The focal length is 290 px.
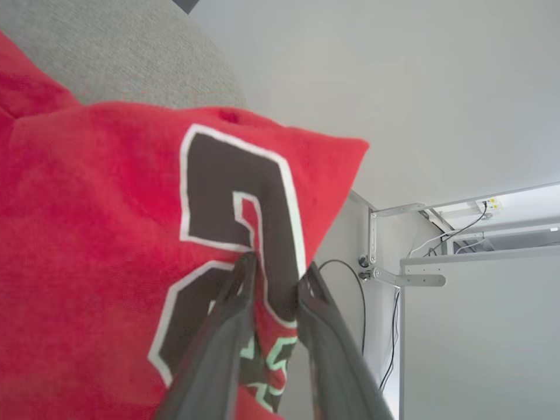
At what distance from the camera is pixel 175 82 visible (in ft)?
0.78

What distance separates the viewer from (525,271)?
57.6 cm

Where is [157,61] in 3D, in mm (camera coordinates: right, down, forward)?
(-99, -120, 226)

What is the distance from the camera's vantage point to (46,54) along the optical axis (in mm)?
161

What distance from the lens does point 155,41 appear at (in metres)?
0.23

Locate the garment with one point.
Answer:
(74, 233)

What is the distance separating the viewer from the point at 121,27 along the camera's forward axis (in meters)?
0.20

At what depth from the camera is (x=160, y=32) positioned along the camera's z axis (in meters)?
0.23

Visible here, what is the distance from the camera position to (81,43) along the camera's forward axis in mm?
179

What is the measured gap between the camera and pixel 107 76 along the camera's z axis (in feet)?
0.62

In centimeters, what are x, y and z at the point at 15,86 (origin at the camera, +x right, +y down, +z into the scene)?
(-13.5, -6.3, 13.6)
